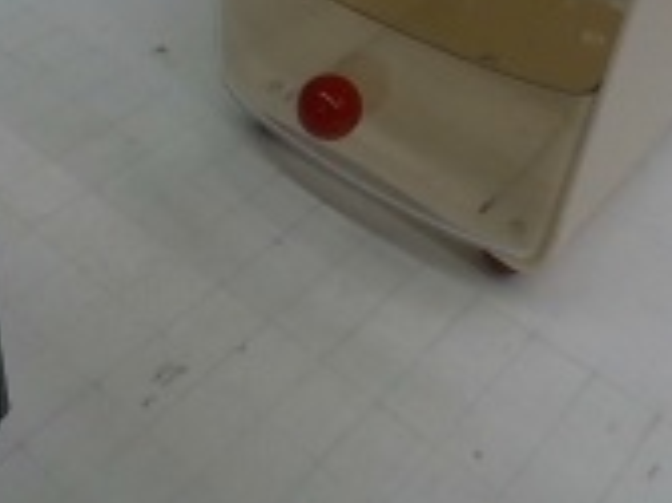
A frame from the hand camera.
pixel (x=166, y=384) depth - 0.232 m.
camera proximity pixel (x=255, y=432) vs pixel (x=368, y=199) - Pixel (x=255, y=432).
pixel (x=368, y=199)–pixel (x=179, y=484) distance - 0.112 m.
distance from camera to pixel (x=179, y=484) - 0.214 m.
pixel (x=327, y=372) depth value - 0.238 m.
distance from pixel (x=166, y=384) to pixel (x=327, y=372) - 0.043 m.
